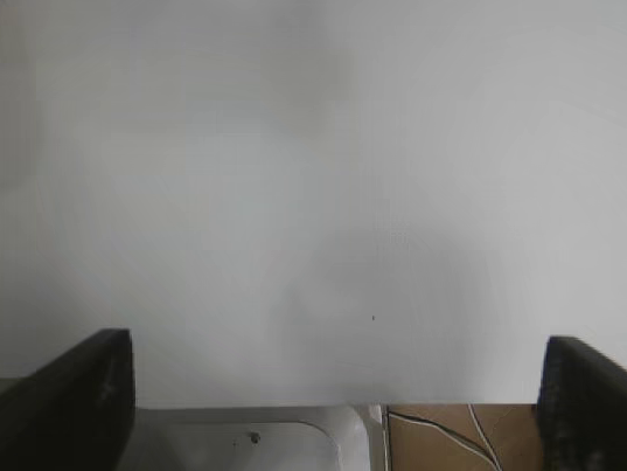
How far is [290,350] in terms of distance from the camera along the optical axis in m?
0.33

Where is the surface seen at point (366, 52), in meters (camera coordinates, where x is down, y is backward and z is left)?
(-0.087, -0.278, -0.025)

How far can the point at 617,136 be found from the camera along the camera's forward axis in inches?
10.91

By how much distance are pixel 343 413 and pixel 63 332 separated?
237mm

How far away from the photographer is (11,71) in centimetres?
30.0

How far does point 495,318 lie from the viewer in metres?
0.31

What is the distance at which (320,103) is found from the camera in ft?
0.95

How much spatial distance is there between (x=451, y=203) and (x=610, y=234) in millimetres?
81

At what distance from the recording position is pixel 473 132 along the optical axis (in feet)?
0.93

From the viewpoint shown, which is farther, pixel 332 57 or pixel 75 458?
pixel 332 57

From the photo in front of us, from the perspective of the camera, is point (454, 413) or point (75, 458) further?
point (454, 413)

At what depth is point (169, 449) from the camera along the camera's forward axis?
0.52 m

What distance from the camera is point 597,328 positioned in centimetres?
30.8

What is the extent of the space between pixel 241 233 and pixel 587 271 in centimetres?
18.2

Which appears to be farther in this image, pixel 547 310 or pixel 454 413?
pixel 454 413

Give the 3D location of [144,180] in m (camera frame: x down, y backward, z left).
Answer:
(-0.029, -0.312, 0.088)

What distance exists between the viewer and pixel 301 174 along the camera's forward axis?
0.988 ft

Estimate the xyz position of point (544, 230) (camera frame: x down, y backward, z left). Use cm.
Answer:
(-0.2, -29.6, -11.8)

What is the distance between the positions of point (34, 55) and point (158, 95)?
0.06 metres

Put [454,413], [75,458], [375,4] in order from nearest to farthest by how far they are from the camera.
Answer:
[75,458] → [375,4] → [454,413]

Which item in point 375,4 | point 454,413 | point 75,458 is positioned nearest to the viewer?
point 75,458

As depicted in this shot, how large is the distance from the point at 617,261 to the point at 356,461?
29.3 centimetres

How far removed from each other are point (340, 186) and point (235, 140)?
2.30 inches
